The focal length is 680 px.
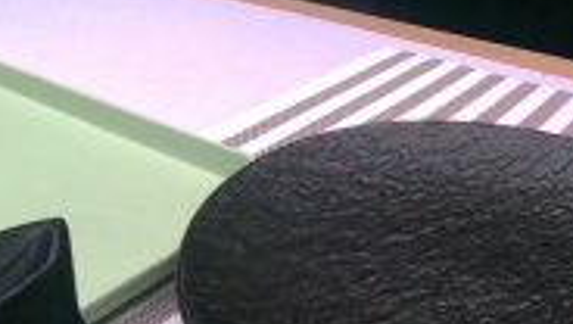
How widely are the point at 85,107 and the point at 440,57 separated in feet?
0.792

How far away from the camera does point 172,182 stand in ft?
1.018

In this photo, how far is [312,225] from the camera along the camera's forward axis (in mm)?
255

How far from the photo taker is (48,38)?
0.505 meters

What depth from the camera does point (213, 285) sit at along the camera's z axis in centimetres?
21.4

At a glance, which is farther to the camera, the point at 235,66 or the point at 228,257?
the point at 235,66

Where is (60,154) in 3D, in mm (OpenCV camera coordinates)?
(-108, -3, 335)

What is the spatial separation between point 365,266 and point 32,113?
0.227 metres

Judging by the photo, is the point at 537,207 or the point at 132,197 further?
the point at 132,197

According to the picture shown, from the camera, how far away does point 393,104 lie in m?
0.395

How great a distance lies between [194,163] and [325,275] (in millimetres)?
113

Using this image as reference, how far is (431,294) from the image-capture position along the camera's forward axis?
22.4 cm

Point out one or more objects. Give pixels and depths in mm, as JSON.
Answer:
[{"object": "black textured plate", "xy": [484, 294], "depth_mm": 223}]

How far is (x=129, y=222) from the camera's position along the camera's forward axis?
0.917 ft

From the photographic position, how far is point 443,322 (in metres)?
0.211

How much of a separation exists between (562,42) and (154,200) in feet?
6.066

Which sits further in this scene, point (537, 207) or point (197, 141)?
point (197, 141)

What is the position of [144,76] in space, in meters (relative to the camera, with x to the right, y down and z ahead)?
(-0.088, -0.053, 0.438)
